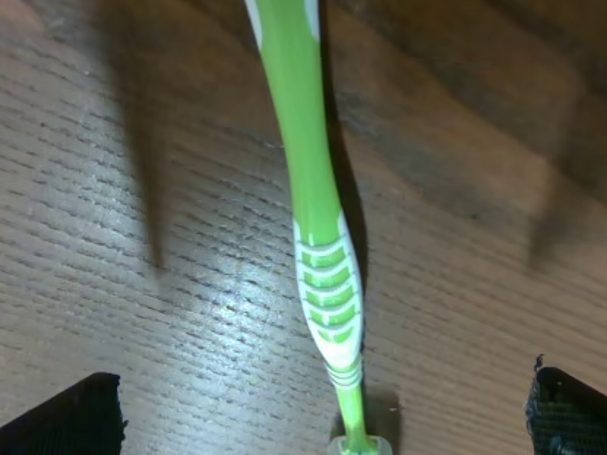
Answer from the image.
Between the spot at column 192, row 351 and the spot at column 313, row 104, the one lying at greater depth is the spot at column 192, row 351.
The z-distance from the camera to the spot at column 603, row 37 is 86 mm.
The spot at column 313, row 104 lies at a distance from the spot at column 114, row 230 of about 53 mm.
